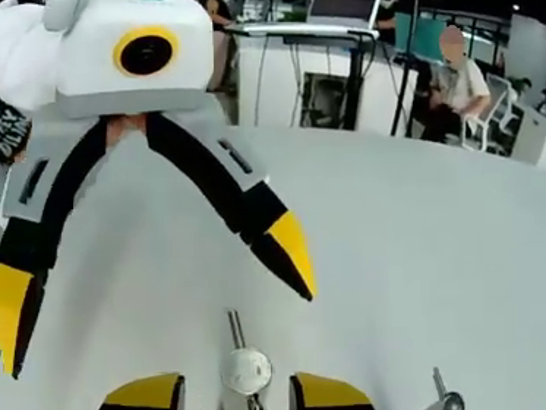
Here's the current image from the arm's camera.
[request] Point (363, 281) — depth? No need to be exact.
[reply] 0.23 meters
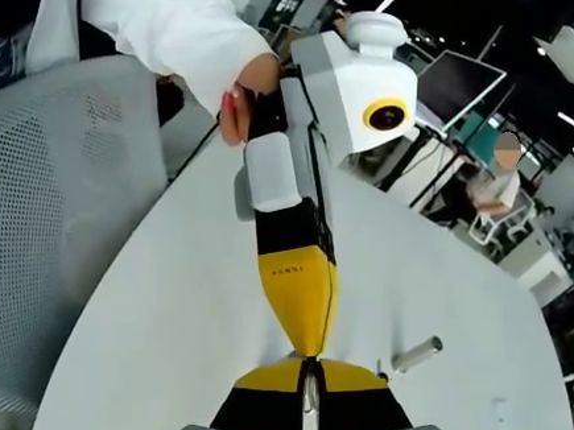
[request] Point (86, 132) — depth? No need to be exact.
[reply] 0.21 meters
